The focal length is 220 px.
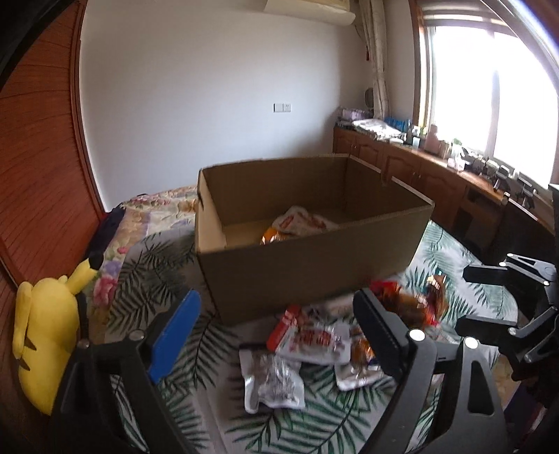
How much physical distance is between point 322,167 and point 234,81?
1760mm

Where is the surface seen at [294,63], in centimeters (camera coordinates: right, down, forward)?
(16.1, -165.1, 161.1)

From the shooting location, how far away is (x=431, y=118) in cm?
140.1

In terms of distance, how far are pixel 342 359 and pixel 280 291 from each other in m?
0.10

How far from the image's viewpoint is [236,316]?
23.6 cm

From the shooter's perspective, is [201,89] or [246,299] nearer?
[246,299]

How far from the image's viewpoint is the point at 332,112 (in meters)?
2.03

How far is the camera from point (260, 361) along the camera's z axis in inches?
7.72

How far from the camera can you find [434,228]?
418mm

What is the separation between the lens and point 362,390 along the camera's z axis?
170mm

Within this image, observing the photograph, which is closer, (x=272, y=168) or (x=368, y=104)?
(x=272, y=168)

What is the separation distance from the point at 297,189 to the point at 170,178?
1877mm

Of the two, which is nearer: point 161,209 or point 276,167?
point 276,167

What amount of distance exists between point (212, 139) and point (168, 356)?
6.800 feet

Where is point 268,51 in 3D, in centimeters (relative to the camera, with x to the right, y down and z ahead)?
(-8.5, -169.5, 148.1)

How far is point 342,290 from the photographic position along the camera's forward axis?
10.78 inches

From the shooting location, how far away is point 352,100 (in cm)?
199.0

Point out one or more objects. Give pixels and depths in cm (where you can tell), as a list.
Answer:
- wooden wardrobe (38,147)
- cluttered wooden cabinet (412,164): 129.3 cm
- bed (161,265): 33.2 cm
- switch plate (280,107): 185.5 cm
